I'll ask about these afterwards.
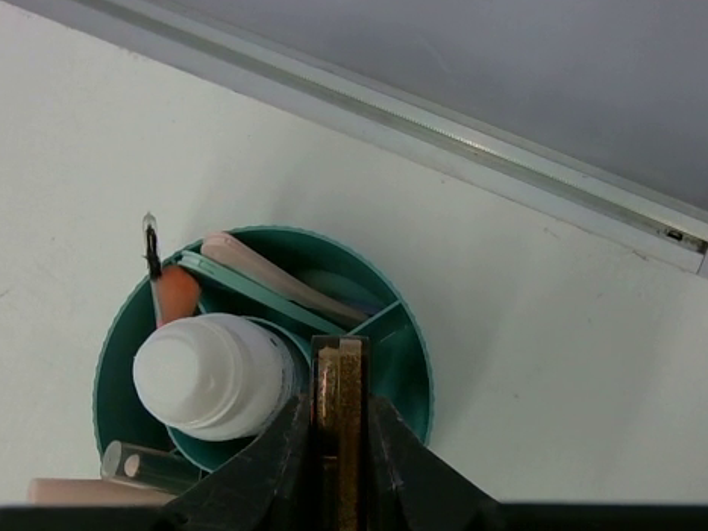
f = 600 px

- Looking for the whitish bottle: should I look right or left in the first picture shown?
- Left.
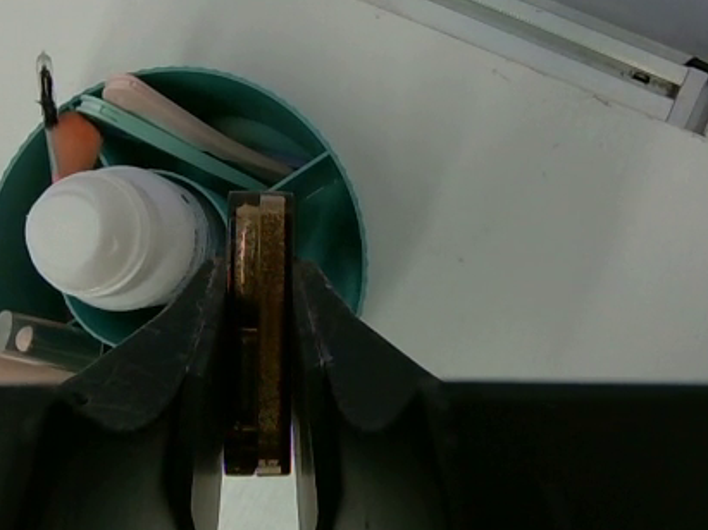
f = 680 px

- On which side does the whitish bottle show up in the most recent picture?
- Left.
